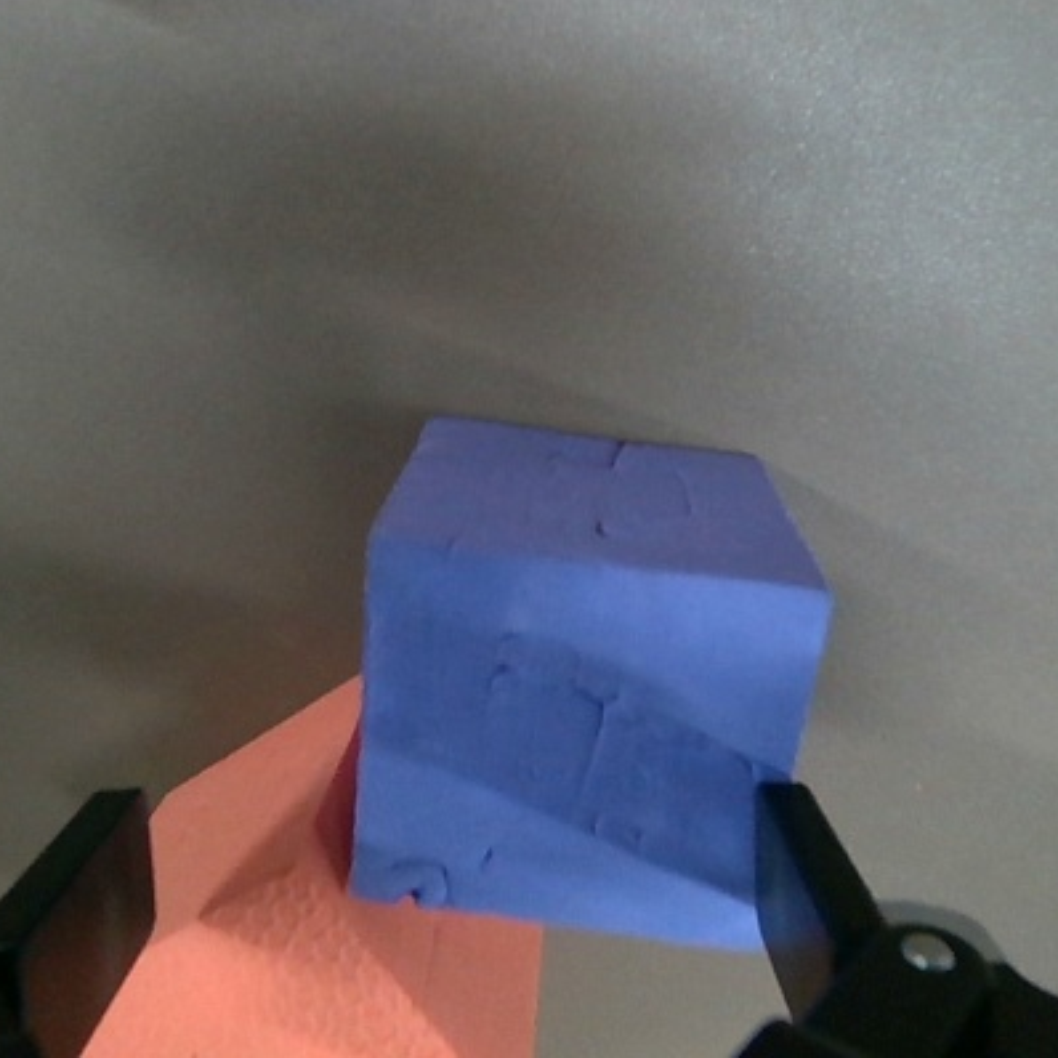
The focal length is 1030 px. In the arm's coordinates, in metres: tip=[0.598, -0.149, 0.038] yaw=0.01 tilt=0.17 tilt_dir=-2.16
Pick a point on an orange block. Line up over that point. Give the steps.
Orange block: pixel (309, 939)
Spot straight below the gripper: (456, 798)
Offset right in the picture ~ -0.019 m
Offset up in the picture ~ -0.011 m
Picture right, in the arm's axes = (cos(yaw), sin(yaw)) = (cos(0.01), sin(0.01)) = (1.000, 0.010)
Picture up, in the arm's axes = (-sin(yaw), cos(yaw)) = (-0.010, 1.000)
Move = offset right * picture right + offset up * picture up = -0.019 * (1.000, 0.010) + (-0.011) * (-0.010, 1.000) = (-0.019, -0.011) m
Goal = tip + move = (0.598, -0.149) + (-0.019, -0.011) = (0.579, -0.160) m
Length of the move = sqrt((-0.019)**2 + (-0.011)**2) = 0.022 m
Lined up to begin with (within 0.02 m)? 0.022 >= 0.02, so no
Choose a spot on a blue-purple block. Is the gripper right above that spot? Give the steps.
Blue-purple block: pixel (572, 663)
Spot straight below the gripper: (456, 798)
Offset right in the picture ~ 0.019 m
Offset up in the picture ~ 0.034 m
Picture right, in the arm's axes = (cos(yaw), sin(yaw)) = (cos(0.01), sin(0.01)) = (1.000, 0.010)
Picture up, in the arm's axes = (-sin(yaw), cos(yaw)) = (-0.010, 1.000)
Move = offset right * picture right + offset up * picture up = 0.019 * (1.000, 0.010) + 0.034 * (-0.010, 1.000) = (0.019, 0.034) m
Goal = tip + move = (0.598, -0.149) + (0.019, 0.034) = (0.617, -0.115) m
Length of the move = sqrt(0.019**2 + 0.034**2) = 0.039 m
Lined up (within 0.02 m)? 0.039 >= 0.02, so no
